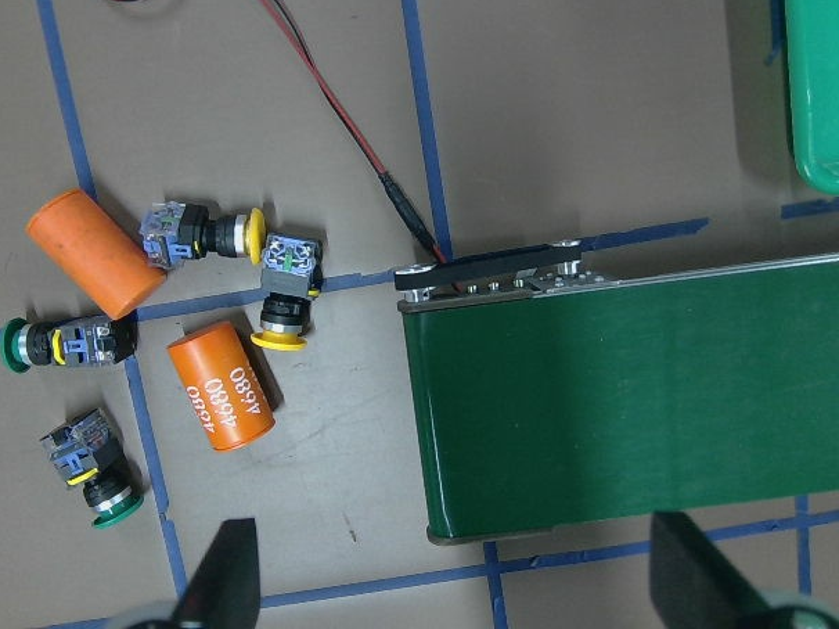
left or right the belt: right
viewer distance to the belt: 40 cm
